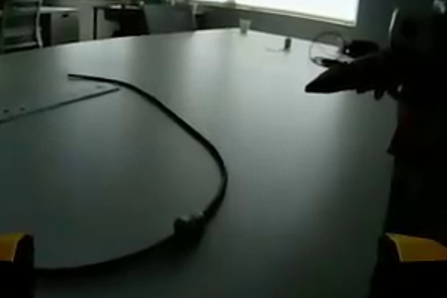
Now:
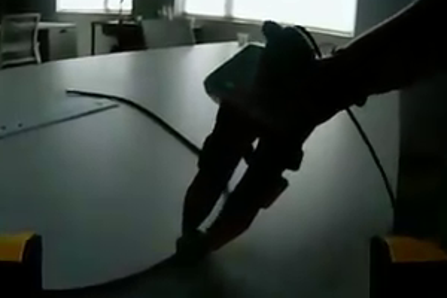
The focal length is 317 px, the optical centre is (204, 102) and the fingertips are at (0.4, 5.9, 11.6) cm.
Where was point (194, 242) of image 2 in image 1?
[191, 224]
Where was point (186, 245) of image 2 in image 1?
[183, 227]
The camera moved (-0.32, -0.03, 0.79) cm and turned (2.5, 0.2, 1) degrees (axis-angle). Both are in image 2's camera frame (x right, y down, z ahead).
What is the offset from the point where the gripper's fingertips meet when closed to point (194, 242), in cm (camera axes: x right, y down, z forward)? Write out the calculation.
Match in image 1: (191, 224)
Lens distortion: too large to triangulate
Depth ≈ 26.2 cm
Right of the camera ≈ -0.9 cm
Down from the camera ≈ 12.4 cm
Offset = (right, down, depth) - fingertips = (-0.9, 12.4, 26.2) - (0.4, 5.9, 11.6) = (-1.3, 6.5, 14.6) cm
Is that point where the fingertips would close? no
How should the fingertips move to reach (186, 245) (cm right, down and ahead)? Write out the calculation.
Match in image 1: (183, 227)
Lens distortion: too large to triangulate
Depth ≈ 26.1 cm
Right of the camera ≈ -1.6 cm
Down from the camera ≈ 12.7 cm
Offset = (right, down, depth) - fingertips = (-1.6, 12.7, 26.1) - (0.4, 5.9, 11.6) = (-2.0, 6.8, 14.5) cm
Is that point where the fingertips would close? no
